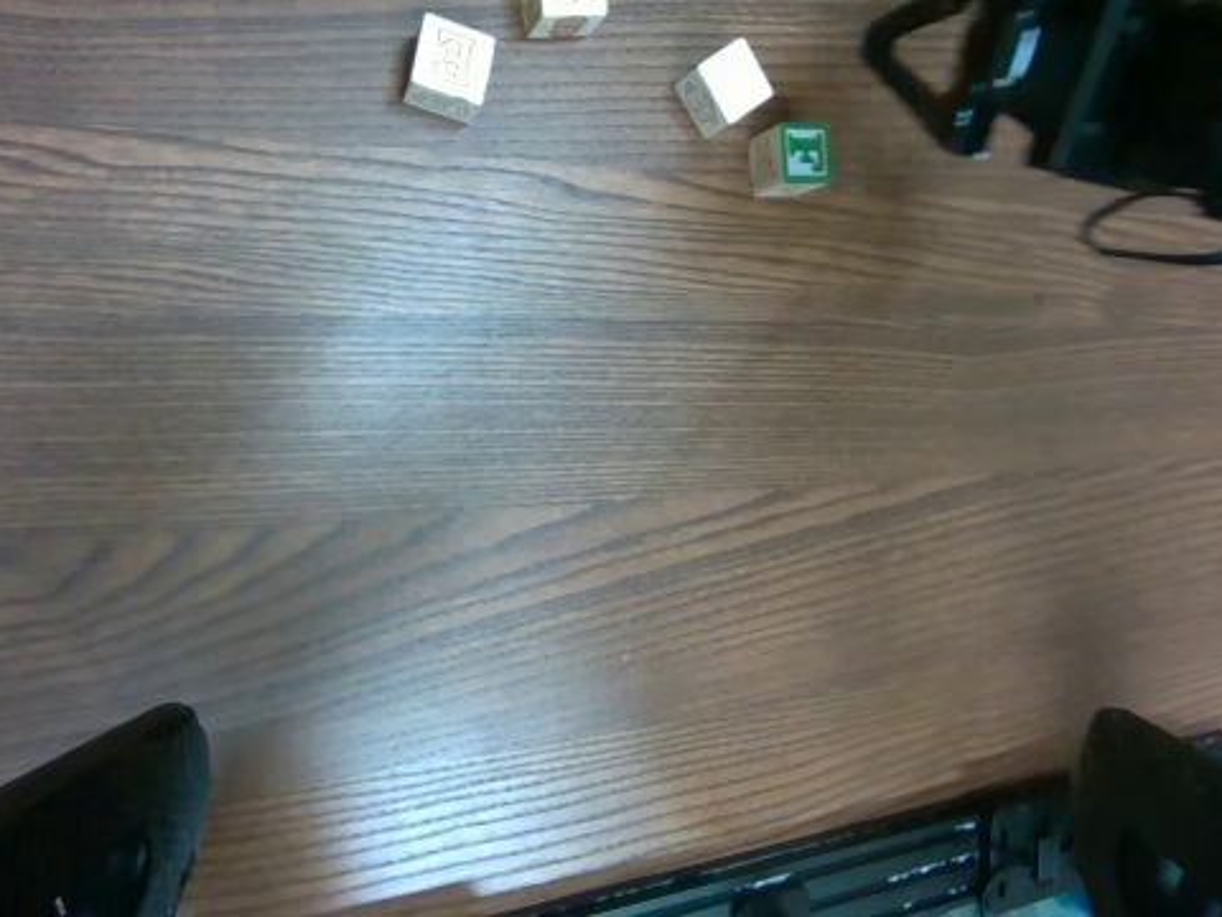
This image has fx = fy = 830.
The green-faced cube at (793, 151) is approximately 1.6 in in width.
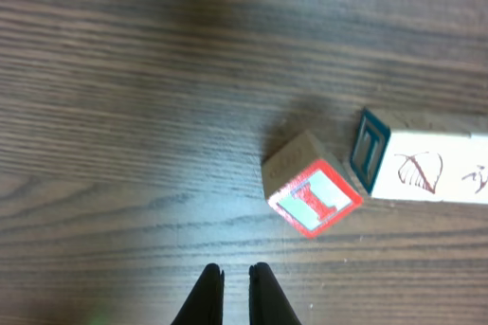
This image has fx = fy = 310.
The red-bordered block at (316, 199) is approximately 1.1 in in width.
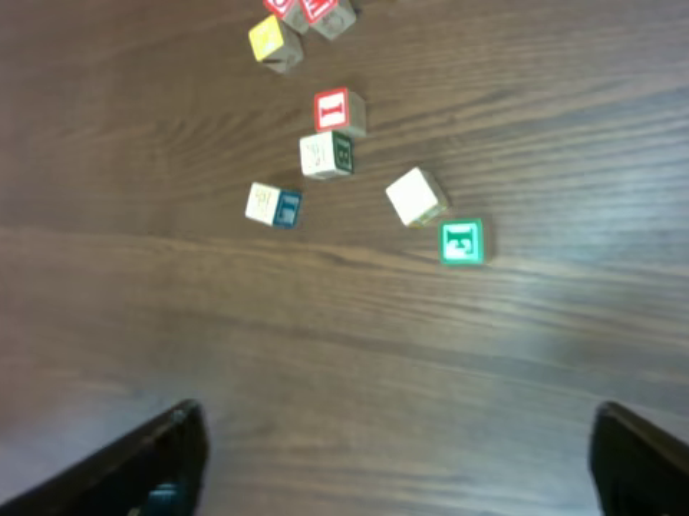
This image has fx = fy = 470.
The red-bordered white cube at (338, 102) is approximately 1.5 in in width.
